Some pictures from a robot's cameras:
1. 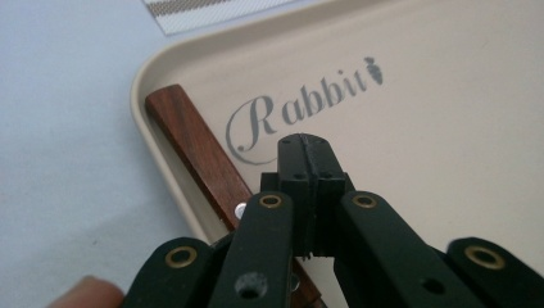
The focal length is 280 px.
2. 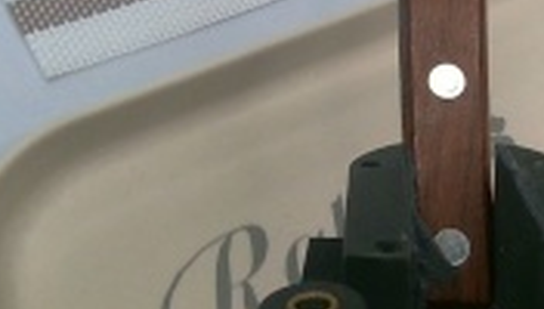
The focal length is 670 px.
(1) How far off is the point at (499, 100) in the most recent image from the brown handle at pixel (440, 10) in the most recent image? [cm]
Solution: 8 cm
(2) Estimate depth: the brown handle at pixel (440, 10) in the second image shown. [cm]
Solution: 10 cm
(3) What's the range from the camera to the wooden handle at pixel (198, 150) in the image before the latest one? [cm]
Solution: 10 cm
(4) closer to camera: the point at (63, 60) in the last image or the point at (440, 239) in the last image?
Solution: The point at (440, 239) in the last image
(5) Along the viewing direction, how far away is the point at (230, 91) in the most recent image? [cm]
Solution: 17 cm
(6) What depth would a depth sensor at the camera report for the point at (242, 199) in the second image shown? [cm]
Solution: 16 cm
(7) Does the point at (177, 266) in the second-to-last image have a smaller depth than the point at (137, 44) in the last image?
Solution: Yes
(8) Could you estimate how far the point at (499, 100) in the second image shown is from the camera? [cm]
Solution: 18 cm
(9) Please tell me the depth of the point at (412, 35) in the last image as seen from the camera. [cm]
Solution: 10 cm
